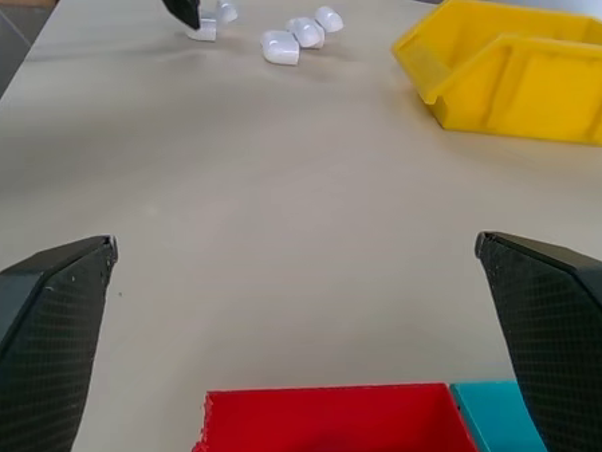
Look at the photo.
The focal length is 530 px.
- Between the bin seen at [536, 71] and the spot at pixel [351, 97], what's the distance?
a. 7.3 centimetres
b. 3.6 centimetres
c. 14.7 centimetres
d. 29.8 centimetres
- c
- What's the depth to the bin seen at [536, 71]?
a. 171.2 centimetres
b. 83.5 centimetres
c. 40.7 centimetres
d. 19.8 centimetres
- c
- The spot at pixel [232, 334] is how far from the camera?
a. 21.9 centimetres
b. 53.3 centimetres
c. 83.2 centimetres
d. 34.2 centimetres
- a
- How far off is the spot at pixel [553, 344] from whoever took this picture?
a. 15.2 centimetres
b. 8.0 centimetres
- b
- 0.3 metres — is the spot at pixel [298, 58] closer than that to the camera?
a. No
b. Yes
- a
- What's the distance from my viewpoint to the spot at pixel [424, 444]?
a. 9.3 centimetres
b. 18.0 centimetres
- b
